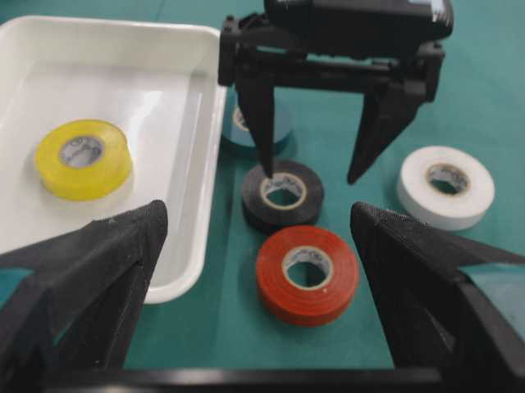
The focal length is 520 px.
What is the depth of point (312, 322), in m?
0.36
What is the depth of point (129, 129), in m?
0.47
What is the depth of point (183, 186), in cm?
43.7
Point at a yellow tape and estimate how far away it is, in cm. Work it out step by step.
Position in the image: (83, 159)
Opposite edges: (39, 171), (127, 148)
Apparent size = √((127 - 39)² + (171 - 148)²) = 91 px
Real size ≈ 7.1 cm
Distance from the camera = focal length × real size / apparent size = 520 × 7.1 / 91 = 40.6 cm
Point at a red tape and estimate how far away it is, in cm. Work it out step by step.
Position in the image: (301, 306)
Opposite edges: (256, 275), (358, 275)
Apparent size = 358 - 256 = 102 px
Real size ≈ 7.2 cm
Distance from the camera = focal length × real size / apparent size = 520 × 7.2 / 102 = 36.7 cm
